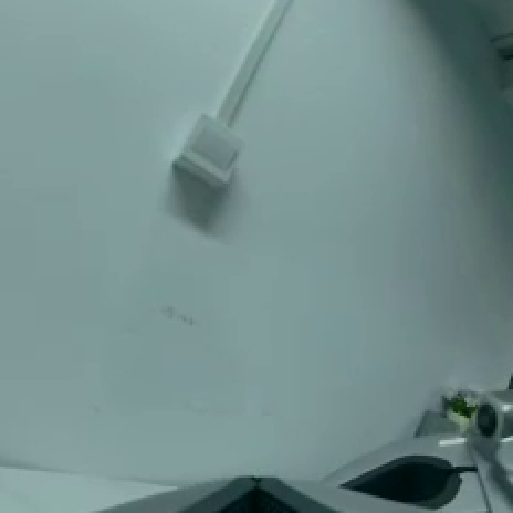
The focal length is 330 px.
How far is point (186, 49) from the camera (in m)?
0.448
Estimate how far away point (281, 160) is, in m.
0.569
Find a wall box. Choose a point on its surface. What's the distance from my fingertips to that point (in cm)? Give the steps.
Where the fingertips would meet: at (273, 462), depth: about 11.0 cm
Wall box: at (206, 158), depth: about 46.1 cm
Forward = object depth - fingertip depth = 46.1 - 11.0 = 35.1 cm
Right of the fingertips: about -7.2 cm
Down from the fingertips: about -27.5 cm
Distance = sqrt(forward^2 + right^2 + down^2) = sqrt(35.1^2 + (-7.2)^2 + (-27.5)^2) = 45.2 cm
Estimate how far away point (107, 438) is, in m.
0.499
